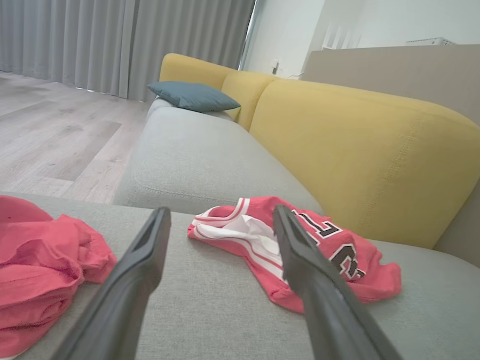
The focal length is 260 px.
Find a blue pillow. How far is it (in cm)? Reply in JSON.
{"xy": [192, 96], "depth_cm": 161.0}
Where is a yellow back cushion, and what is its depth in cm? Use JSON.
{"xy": [382, 152], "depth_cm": 63.7}
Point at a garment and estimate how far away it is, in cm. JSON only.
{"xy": [235, 228], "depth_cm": 34.5}
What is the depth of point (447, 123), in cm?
59.2
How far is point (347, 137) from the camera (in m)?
0.760
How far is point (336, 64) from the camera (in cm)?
142.3
